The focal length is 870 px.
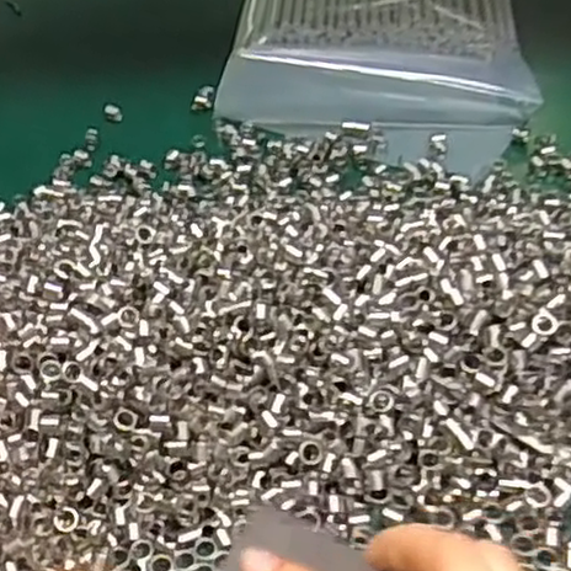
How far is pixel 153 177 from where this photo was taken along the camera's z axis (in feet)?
1.819

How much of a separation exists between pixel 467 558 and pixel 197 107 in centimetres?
43.6

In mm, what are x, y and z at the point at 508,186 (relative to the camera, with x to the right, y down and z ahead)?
(133, -59, 533)

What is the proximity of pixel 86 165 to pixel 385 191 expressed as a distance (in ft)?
0.642

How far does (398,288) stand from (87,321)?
14.8 centimetres

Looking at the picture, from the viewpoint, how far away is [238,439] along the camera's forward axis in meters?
0.384

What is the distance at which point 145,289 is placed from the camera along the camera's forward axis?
1.372ft

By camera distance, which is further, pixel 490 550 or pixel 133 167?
pixel 133 167

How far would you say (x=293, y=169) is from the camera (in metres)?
0.555

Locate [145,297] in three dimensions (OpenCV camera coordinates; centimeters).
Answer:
(-6.7, 0.6, 41.2)

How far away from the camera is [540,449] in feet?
1.267

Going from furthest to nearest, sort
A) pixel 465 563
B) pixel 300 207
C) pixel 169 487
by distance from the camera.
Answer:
pixel 300 207
pixel 169 487
pixel 465 563

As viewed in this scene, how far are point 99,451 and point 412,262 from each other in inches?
6.93

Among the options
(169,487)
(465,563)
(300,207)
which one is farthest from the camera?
(300,207)

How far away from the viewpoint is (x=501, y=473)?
37.9 centimetres

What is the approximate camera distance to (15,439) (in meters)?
0.375

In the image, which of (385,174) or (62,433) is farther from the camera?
(385,174)

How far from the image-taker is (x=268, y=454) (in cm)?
37.7

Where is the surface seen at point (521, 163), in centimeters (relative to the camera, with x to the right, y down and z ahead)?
(14.7, -7.6, 56.0)

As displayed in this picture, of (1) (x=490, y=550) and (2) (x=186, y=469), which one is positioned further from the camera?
(2) (x=186, y=469)

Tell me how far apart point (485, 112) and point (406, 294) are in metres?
0.225

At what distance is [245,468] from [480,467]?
0.102 m

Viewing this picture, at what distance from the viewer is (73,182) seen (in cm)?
55.0
